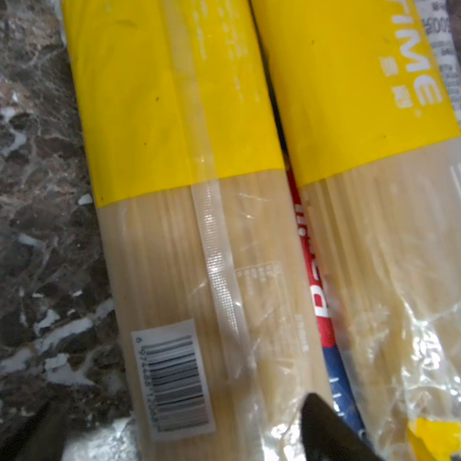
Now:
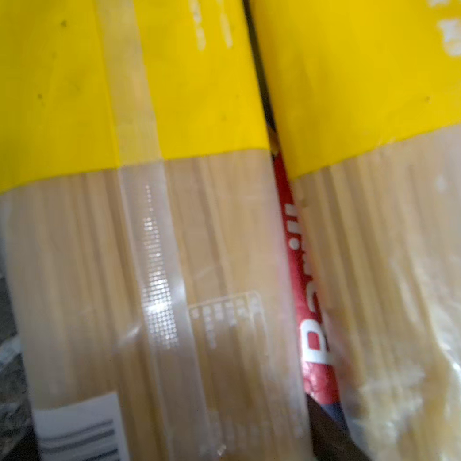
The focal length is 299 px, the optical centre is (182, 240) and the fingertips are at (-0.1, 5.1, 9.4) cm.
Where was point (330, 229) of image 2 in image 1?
[326, 220]
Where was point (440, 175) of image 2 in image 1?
[394, 184]
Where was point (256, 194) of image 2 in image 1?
[278, 198]
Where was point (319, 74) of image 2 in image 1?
[317, 120]
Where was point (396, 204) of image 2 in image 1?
[367, 202]
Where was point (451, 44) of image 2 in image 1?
[399, 101]
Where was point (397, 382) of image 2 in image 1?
[372, 320]
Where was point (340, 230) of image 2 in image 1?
[333, 220]
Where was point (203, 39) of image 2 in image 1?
[242, 99]
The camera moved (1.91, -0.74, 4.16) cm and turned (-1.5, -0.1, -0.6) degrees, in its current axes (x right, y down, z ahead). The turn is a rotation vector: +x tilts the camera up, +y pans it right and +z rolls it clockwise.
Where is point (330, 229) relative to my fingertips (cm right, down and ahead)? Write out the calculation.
In image 1: (326, 220)
Lens distortion: small
Without the rotation = (326, 220) rotated by (1.5, 0.1, 0.6) degrees = (327, 214)
Shift in y = 214 - 229 = -15 px
Pixels from centre = 214 - 240 = -26 px
Depth = (focal length * move down - pixels from centre * move ahead) / shift = (299 * (-0.74) - (-26) * 4.16) / (-15) = (-221.26 - (-108.16)) / (-15) = -113.1 / (-15) = 7.5 cm
Right of the camera = (x - centre x) * depth / focal length = (330 - 182) * 7.5 / 299 = 3.7 cm
Down from the camera = (y - centre y) * depth / focal length = (229 - 240) * 7.5 / 299 = -0.3 cm
From the fingertips = (right, down, depth) - fingertips = (3.7, -0.3, 7.5) - (-0.1, 5.1, 9.4) = (3.8, -5.4, -1.9) cm
Between the fingers? no
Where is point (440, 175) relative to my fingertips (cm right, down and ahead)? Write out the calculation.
In image 1: (394, 184)
Lens distortion: small
Without the rotation = (394, 184) rotated by (1.5, 0.1, 0.6) degrees = (397, 178)
Shift in x = 397 - 440 = -43 px
Pixels from centre = 397 - 182 = 215 px
Depth = (focal length * move right - pixels from centre * move ahead) / shift = (299 * 1.91 - 215 * 4.16) / (-43) = (571.09 - 894.4) / (-43) = -323.31 / (-43) = 7.5 cm
Right of the camera = (x - centre x) * depth / focal length = (440 - 182) * 7.5 / 299 = 6.5 cm
Down from the camera = (y - centre y) * depth / focal length = (175 - 240) * 7.5 / 299 = -1.6 cm
From the fingertips = (right, down, depth) - fingertips = (6.5, -1.6, 7.5) - (-0.1, 5.1, 9.4) = (6.6, -6.7, -1.9) cm
Between the fingers? no
